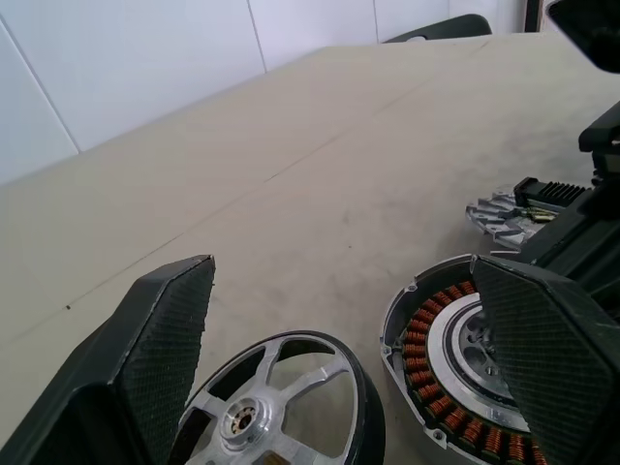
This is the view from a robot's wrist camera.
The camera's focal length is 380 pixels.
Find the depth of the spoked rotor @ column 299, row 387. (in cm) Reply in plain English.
It's about 14.4 centimeters away.
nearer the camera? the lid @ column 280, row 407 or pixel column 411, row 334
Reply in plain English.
The lid @ column 280, row 407 is in front.
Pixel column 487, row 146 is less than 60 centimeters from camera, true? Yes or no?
yes
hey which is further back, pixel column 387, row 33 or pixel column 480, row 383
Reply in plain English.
Pixel column 387, row 33 sits farther back.
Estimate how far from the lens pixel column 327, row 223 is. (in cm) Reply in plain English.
28.1 centimeters, roughly.
